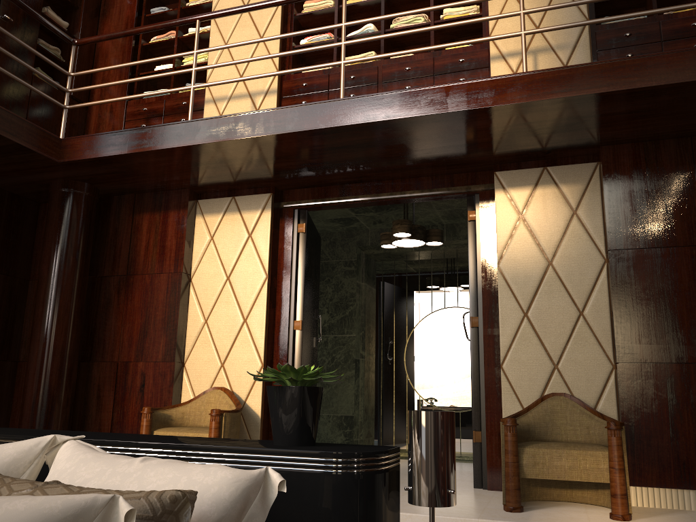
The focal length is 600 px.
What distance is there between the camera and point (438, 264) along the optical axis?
5.65 meters

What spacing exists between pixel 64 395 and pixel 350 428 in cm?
236

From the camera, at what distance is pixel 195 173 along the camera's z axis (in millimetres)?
3994

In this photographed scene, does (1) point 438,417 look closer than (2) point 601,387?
Yes

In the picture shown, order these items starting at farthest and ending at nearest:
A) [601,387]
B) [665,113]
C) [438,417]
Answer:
1. [601,387]
2. [665,113]
3. [438,417]

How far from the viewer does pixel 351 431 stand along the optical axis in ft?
17.2

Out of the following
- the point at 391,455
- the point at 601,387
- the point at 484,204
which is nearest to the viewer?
the point at 391,455

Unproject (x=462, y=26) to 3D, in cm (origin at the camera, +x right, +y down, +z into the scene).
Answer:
(80, -164, 423)

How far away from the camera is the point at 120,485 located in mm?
1193

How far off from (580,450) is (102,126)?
4.17m

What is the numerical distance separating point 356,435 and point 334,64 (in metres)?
3.24

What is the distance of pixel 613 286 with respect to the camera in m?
3.24

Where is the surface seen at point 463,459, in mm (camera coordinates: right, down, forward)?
(959, 1649, 5017)

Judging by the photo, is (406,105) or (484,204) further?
(484,204)

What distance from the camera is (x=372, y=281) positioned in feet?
19.1

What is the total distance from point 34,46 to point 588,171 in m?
4.01

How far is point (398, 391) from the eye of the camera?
5514 mm

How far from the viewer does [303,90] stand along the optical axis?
4327mm

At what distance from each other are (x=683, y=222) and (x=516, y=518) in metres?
1.79

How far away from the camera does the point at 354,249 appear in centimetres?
560

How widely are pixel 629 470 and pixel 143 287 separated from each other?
320 cm

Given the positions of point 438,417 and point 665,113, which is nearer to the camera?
point 438,417

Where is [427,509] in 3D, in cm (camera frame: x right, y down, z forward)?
(37, 116, 281)
